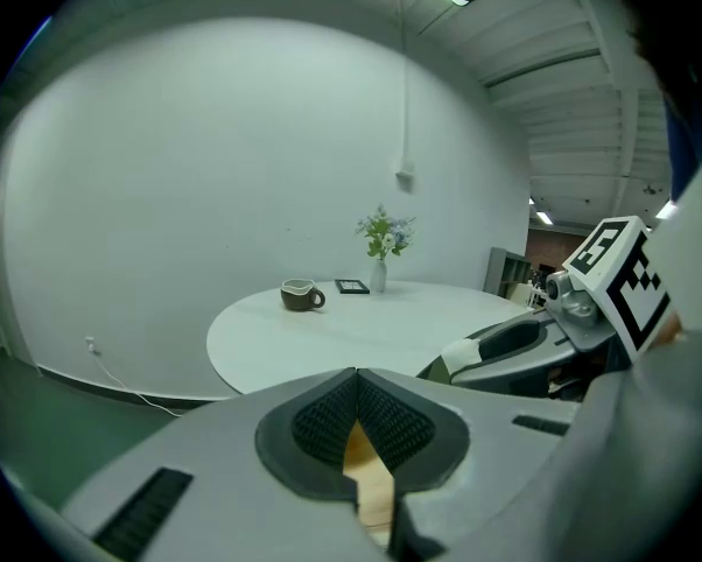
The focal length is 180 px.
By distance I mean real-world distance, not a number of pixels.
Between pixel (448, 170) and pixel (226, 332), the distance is 128.1 centimeters.
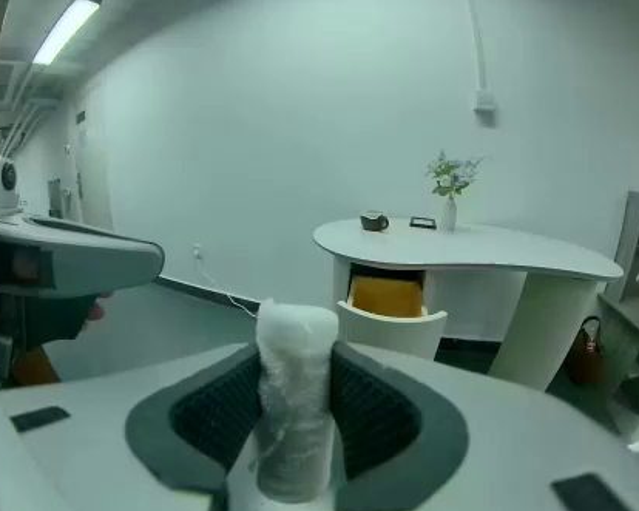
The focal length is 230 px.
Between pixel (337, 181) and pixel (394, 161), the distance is 30.2 centimeters.
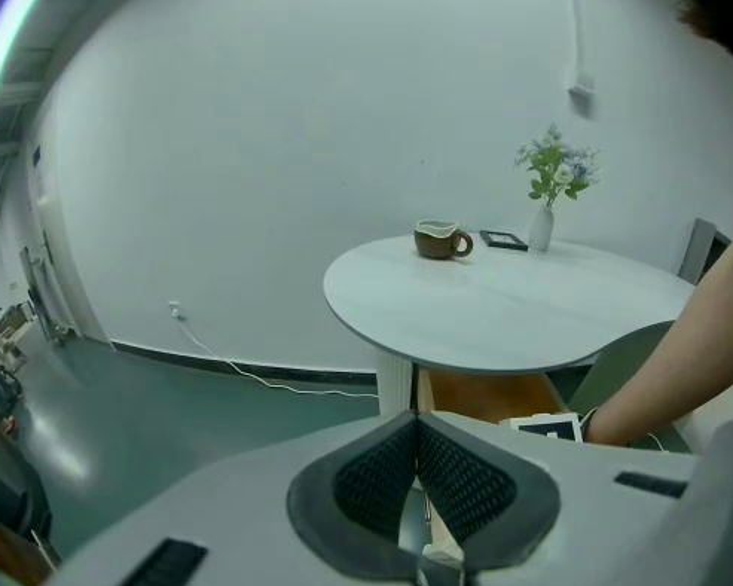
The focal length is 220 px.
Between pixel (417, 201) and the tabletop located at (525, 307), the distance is 51.5 centimeters.
